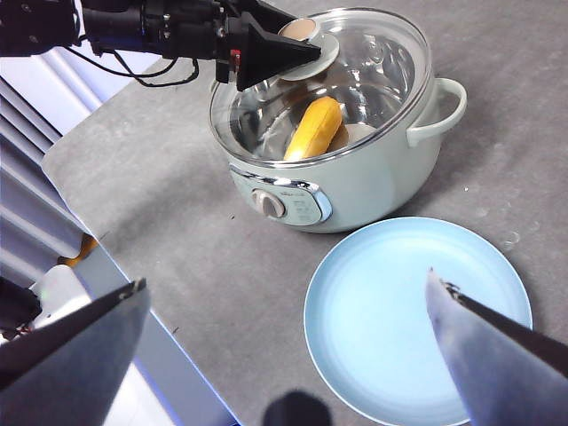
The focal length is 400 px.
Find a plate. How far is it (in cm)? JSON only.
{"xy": [417, 311], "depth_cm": 38.7}
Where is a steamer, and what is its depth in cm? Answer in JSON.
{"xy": [374, 177], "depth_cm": 38.5}
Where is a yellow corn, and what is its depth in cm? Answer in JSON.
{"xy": [311, 129], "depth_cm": 46.5}
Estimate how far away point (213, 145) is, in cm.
64.4
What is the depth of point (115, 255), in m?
0.569
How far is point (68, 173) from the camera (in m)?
0.725
